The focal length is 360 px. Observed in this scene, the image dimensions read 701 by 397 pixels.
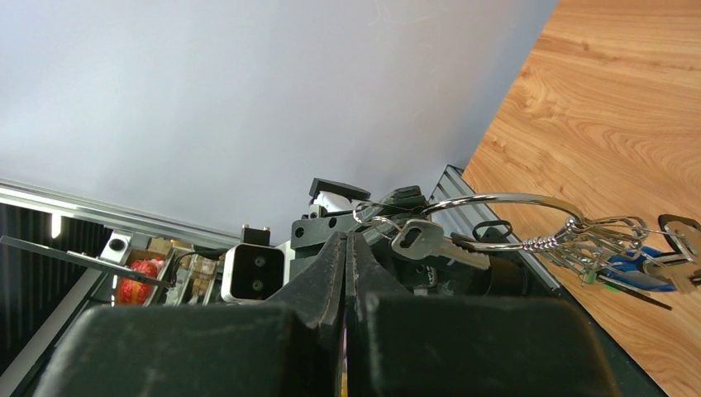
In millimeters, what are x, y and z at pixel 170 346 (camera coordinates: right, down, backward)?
(-16, 14, -32)

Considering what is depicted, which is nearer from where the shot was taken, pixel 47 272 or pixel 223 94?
pixel 223 94

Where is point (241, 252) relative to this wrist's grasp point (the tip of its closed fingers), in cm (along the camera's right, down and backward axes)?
(-7.4, 2.5, -12.1)

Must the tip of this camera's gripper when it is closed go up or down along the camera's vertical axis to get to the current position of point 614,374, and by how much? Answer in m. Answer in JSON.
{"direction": "down", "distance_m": 0.151}

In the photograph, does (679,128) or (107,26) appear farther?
(107,26)

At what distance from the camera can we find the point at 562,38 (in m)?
0.519

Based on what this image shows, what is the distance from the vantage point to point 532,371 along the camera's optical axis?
0.030 m

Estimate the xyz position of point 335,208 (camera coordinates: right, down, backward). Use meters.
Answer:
(-0.017, 0.017, -0.518)

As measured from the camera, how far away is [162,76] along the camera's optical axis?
0.586 m

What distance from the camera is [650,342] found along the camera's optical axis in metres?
0.316

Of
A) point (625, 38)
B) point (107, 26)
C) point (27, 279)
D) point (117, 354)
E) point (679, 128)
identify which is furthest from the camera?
point (27, 279)

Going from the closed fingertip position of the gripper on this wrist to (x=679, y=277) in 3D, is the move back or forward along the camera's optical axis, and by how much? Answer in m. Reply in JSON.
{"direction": "forward", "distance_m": 0.145}

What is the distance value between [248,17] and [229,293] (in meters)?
0.470

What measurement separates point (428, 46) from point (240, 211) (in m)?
0.472

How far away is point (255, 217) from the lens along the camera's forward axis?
0.734 meters

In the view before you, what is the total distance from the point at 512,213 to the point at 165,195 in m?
0.621

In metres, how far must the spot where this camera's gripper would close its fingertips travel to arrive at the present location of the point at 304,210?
0.591

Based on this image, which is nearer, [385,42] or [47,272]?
[385,42]

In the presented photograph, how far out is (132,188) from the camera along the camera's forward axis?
675 millimetres

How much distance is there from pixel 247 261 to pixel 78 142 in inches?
21.77

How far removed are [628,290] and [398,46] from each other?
0.471 metres

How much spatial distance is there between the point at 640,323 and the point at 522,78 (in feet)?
1.318

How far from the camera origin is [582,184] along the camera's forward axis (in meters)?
0.423

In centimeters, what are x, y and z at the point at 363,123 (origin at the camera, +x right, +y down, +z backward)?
(3.1, -13.5, -66.2)

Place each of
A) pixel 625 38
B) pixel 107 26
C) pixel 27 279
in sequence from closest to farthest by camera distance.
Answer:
pixel 625 38 < pixel 107 26 < pixel 27 279

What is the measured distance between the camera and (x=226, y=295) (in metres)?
0.259

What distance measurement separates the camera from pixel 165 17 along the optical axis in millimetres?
546
